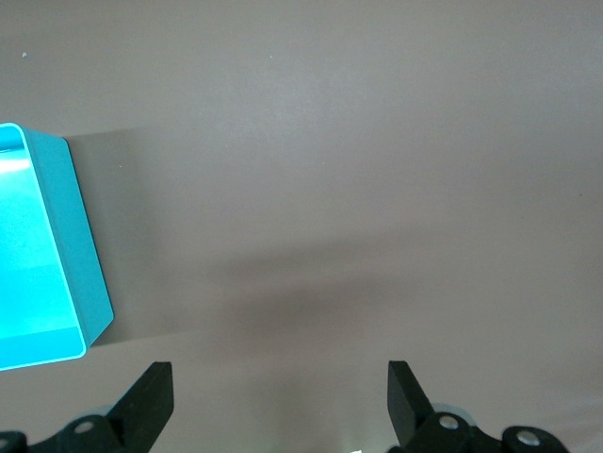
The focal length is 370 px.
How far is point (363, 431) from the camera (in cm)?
66.8
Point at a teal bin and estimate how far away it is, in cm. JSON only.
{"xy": [55, 306], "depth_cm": 60.3}
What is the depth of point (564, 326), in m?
0.636
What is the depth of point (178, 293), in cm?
60.7
